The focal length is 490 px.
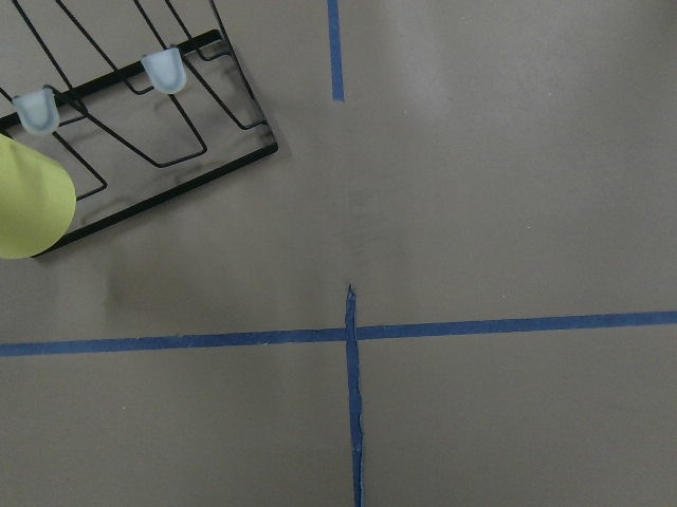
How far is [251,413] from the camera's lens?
369 millimetres

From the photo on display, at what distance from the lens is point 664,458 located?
349mm

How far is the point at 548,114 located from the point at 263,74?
0.831 ft

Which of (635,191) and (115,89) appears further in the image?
(115,89)

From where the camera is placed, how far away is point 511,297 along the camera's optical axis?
0.38 metres

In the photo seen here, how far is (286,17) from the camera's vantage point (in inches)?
18.19

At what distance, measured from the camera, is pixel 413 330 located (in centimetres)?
38.0

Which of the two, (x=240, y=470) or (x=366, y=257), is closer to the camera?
(x=240, y=470)

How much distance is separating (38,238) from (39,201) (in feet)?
0.10

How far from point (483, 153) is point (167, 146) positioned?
0.895 ft

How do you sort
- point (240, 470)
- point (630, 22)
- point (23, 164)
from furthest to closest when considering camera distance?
point (630, 22)
point (240, 470)
point (23, 164)

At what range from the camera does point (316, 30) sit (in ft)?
1.50

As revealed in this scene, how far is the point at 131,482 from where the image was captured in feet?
1.18

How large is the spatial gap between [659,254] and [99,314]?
0.45 metres

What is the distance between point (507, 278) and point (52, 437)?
369 millimetres

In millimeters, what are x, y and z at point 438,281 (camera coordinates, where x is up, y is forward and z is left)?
(-20, 390, -79)

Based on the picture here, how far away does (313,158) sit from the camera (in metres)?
0.42

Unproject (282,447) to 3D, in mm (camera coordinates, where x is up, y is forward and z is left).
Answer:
(-140, 361, 41)

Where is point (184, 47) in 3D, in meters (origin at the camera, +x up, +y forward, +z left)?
(0.192, 0.449, 0.141)

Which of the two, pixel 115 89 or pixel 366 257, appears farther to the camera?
pixel 115 89

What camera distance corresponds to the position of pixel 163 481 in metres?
0.36

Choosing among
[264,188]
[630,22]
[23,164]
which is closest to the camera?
[23,164]

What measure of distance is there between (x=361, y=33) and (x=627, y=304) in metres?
0.33
